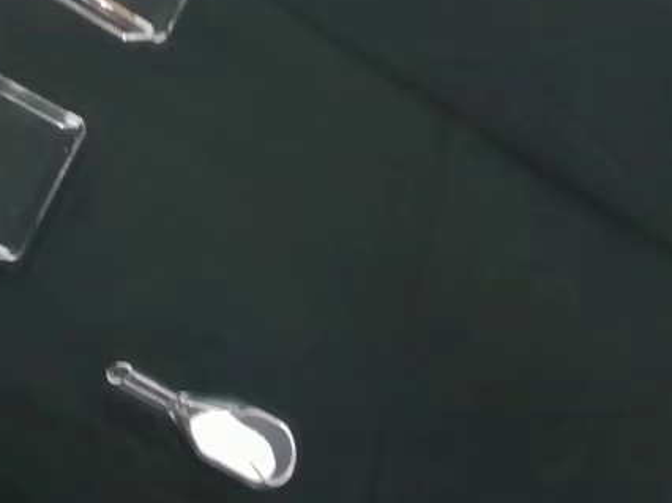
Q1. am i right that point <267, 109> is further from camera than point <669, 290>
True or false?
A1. False

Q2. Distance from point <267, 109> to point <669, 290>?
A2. That's roughly 355 mm.

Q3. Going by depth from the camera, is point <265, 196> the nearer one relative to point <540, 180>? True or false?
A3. True

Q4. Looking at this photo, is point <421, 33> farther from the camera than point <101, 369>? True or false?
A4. True

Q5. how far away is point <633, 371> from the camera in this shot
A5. It's about 689 mm away.

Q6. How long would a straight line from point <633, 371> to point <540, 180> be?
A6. ~153 mm

